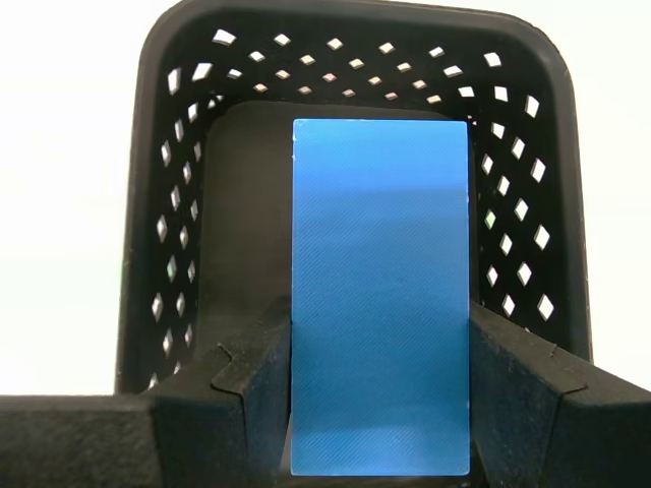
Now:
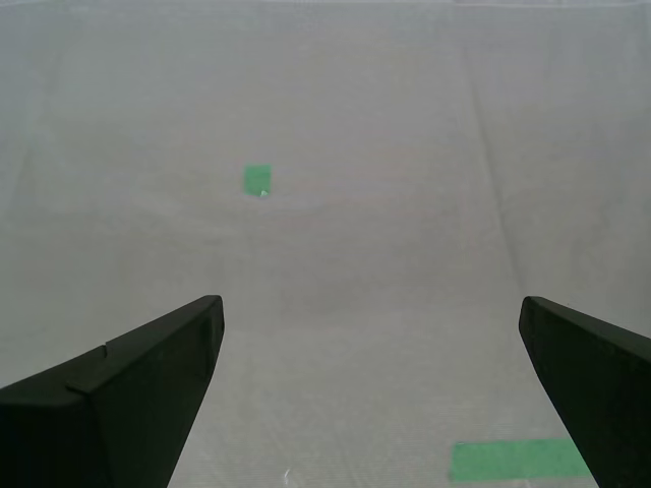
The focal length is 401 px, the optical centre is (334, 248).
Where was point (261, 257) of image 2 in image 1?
out of view
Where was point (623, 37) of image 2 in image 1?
out of view
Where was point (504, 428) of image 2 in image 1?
out of view
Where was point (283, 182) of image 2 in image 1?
out of view
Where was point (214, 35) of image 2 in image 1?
out of view
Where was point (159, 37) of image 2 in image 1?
out of view
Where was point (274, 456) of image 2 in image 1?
out of view
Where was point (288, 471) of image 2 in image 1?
out of view
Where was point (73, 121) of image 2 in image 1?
out of view
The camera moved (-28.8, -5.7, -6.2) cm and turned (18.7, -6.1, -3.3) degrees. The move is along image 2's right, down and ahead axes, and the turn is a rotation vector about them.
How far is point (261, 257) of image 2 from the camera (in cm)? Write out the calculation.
In image 1: out of view, so can't triangulate
Depth ~ 26.5 cm
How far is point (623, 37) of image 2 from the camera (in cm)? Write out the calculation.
In image 1: out of view, so can't triangulate
Depth ~ 36.0 cm
